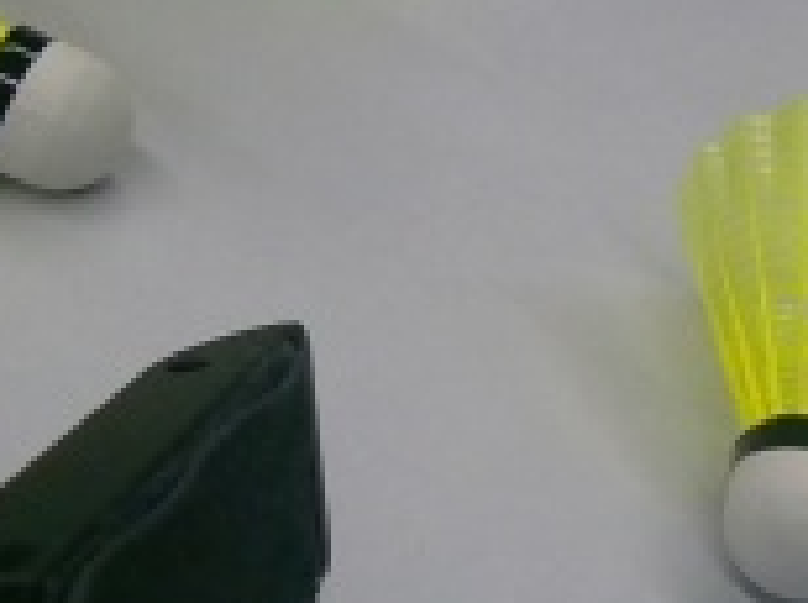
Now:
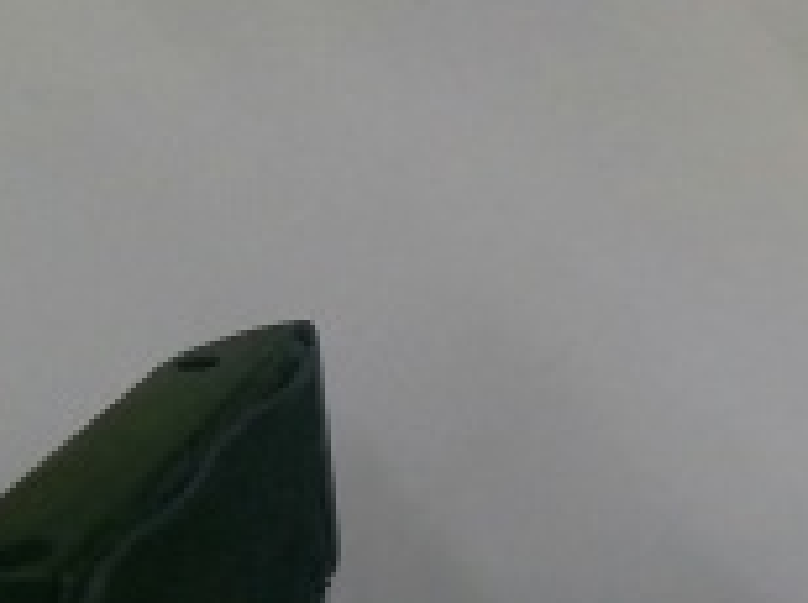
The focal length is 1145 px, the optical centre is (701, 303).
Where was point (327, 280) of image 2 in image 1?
hidden
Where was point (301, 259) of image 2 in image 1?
hidden
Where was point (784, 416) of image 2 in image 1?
out of view
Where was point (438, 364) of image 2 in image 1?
out of view
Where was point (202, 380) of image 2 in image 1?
on the gripper
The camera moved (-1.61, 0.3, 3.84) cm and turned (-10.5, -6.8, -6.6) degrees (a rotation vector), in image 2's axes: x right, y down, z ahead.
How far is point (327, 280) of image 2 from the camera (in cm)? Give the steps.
Same point in image 1: hidden, so can't triangulate
Depth ≈ 13.3 cm
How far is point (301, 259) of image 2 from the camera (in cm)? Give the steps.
Same point in image 1: hidden, so can't triangulate
Depth ≈ 13.4 cm
